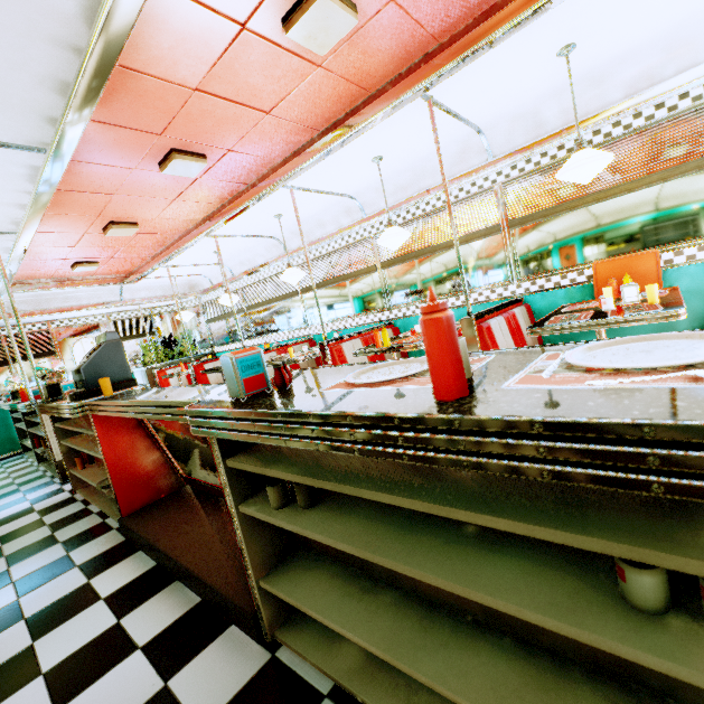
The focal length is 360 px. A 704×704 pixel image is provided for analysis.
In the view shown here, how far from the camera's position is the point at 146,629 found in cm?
188

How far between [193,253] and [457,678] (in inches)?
282

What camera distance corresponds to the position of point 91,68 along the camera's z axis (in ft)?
6.51

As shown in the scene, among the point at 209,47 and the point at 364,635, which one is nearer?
the point at 364,635

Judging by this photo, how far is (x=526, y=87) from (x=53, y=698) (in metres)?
5.43

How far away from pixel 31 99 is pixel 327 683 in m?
3.54

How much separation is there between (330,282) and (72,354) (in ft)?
21.4

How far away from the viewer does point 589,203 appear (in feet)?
12.8

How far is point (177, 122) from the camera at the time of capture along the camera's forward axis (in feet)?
9.70

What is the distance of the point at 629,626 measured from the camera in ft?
2.32

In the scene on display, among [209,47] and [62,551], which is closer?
[209,47]

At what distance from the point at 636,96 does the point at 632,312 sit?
2.33 metres

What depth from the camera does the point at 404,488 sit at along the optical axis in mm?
987

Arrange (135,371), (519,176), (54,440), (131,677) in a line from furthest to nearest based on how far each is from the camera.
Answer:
(135,371) → (54,440) → (519,176) → (131,677)

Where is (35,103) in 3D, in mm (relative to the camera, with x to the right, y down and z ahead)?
(-2019, -1584, 2263)

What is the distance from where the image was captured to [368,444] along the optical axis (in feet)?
2.67

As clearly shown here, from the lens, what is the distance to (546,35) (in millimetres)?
2747

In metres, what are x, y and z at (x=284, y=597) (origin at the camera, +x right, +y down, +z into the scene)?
(-0.28, 1.02, 1.49)

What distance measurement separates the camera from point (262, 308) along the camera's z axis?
814 cm

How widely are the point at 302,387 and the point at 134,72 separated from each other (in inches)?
100

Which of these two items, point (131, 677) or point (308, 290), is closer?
point (131, 677)

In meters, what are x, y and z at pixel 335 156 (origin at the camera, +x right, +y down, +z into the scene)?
(-0.19, -2.19, 3.99)

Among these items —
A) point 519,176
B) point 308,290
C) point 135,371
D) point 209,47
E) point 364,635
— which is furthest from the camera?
point 135,371
